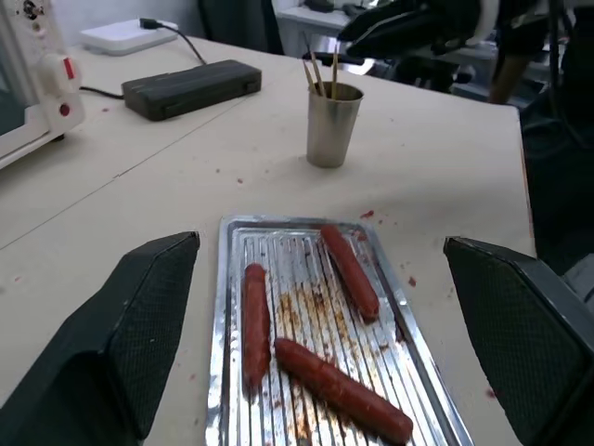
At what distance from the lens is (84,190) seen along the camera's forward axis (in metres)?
0.34

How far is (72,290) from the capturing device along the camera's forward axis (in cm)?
24.9

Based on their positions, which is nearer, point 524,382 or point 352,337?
point 524,382

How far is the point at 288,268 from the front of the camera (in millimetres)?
280

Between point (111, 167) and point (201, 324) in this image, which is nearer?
point (201, 324)

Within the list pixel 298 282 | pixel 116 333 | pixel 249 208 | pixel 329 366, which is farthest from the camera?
pixel 249 208

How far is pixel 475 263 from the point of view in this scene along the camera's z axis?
0.09 meters

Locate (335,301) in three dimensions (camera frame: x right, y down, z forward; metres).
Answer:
(0.029, 0.055, 0.261)

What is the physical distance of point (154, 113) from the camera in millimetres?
463

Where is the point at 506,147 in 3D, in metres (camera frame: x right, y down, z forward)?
(0.310, -0.113, 0.528)

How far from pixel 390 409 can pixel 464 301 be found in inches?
4.75

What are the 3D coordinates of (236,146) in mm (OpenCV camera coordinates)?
(-70, -94, 441)

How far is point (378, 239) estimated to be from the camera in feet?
1.02

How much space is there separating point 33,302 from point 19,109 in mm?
185

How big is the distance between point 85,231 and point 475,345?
0.30 m

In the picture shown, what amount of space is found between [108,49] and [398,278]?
68.3cm

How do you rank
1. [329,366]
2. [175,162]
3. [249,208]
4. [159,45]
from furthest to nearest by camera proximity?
[159,45] > [175,162] > [249,208] > [329,366]

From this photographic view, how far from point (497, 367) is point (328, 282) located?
199 mm

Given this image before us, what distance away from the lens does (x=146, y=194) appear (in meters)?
0.34

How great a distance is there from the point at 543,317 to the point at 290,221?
0.837 ft

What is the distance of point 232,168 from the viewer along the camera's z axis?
398 mm

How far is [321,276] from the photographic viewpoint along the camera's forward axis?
0.28 metres

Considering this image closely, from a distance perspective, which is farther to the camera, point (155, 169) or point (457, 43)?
point (155, 169)
